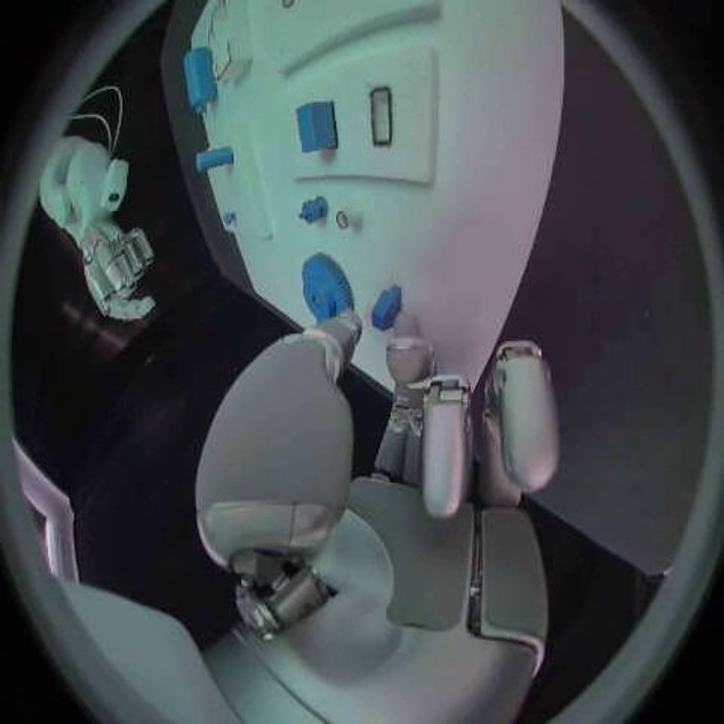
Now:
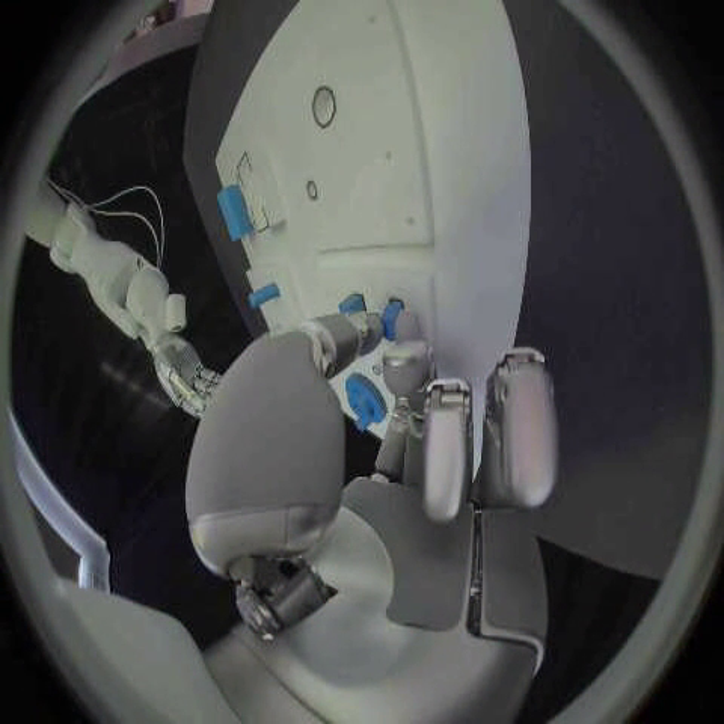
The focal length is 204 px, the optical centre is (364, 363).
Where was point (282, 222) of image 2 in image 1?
[248, 63]
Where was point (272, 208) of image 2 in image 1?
[237, 41]
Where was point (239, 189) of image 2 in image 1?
[208, 48]
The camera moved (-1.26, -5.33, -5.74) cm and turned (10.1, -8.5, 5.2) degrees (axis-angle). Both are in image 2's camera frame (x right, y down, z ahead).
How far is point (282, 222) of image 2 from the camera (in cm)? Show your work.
Same point in image 1: (248, 63)
Lens distortion: too large to triangulate
Depth ≈ 18.3 cm
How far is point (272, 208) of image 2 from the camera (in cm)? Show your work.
Same point in image 1: (237, 41)
Lens distortion: too large to triangulate
Depth ≈ 16.4 cm
